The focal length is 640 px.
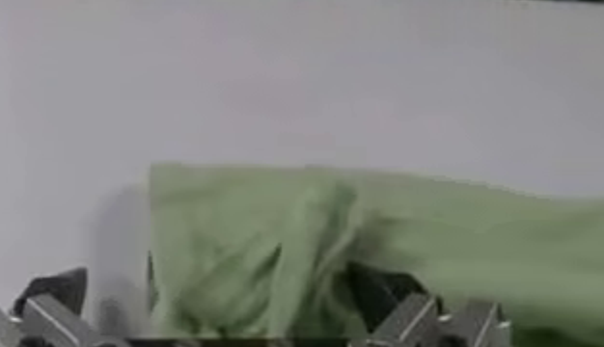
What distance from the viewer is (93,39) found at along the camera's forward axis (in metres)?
0.426

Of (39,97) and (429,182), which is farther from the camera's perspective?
(39,97)

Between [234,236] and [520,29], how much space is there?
0.356m

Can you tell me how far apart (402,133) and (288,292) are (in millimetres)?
150

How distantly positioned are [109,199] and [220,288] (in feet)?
0.238

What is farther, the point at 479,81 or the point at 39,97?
the point at 479,81

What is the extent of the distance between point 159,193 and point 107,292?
0.179ft

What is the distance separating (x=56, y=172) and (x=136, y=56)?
0.455 ft

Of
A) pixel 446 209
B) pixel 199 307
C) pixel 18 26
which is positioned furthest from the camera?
pixel 18 26

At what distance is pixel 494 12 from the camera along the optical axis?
0.563 meters

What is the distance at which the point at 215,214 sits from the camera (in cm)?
27.7

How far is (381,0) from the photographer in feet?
1.825

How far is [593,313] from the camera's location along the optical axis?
0.254 m

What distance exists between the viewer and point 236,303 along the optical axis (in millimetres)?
253

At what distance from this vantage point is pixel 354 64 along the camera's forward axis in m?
0.443

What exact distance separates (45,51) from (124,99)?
8.7 centimetres

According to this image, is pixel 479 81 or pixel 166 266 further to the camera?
pixel 479 81

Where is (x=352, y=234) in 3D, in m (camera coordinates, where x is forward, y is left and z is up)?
(0.279, -0.019, -0.025)

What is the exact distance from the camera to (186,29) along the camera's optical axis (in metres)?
0.460

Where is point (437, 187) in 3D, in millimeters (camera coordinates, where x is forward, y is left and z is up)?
(311, -60, -6)

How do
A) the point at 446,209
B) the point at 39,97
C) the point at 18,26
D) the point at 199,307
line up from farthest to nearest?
1. the point at 18,26
2. the point at 39,97
3. the point at 446,209
4. the point at 199,307

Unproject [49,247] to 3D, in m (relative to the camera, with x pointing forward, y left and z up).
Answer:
(0.255, 0.106, -0.032)

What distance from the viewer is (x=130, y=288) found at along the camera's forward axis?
0.244m
